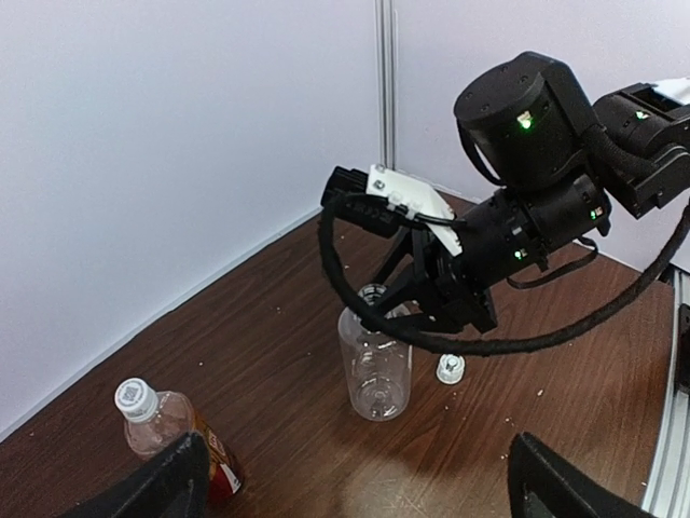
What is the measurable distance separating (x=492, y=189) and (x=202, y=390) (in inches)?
27.44

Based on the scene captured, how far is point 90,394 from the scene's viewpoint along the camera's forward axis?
419 mm

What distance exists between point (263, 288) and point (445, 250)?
400 millimetres

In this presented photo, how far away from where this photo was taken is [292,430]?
389 millimetres

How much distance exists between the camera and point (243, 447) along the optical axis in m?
0.372

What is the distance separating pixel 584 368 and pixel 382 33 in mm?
759

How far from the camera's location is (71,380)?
437 millimetres

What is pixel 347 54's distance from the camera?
663mm

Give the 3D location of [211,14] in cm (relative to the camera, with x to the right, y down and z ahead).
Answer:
(-21.3, -38.2, 42.3)

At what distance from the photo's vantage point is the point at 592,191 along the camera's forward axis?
188 millimetres

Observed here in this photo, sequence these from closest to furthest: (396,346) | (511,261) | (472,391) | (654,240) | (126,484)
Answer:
(126,484) < (511,261) < (396,346) < (472,391) < (654,240)

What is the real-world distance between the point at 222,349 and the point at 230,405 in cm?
9.5

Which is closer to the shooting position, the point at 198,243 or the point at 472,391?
the point at 472,391

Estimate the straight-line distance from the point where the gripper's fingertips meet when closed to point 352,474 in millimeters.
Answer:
301

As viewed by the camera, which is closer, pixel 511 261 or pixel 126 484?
pixel 126 484

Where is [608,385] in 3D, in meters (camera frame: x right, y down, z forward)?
(0.340, 0.155, 0.388)

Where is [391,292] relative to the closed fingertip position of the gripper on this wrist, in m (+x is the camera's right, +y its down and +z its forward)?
(0.025, -0.037, 0.163)

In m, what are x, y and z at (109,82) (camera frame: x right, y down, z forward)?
(-0.324, -0.247, 0.361)

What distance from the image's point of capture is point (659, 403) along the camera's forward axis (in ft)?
1.148

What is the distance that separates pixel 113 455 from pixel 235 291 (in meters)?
0.320

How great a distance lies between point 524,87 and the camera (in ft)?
0.511

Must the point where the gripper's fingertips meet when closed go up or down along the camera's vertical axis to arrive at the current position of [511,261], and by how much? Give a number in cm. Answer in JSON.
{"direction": "up", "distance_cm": 5.8}

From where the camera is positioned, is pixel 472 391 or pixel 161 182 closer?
pixel 472 391

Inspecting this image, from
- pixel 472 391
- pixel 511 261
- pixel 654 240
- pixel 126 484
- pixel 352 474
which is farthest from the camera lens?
pixel 654 240

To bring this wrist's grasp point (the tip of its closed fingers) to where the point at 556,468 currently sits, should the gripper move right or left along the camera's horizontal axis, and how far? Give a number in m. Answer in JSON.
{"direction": "right", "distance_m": 0.047}

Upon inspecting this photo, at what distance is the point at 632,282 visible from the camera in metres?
0.534

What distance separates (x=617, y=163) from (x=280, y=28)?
578mm
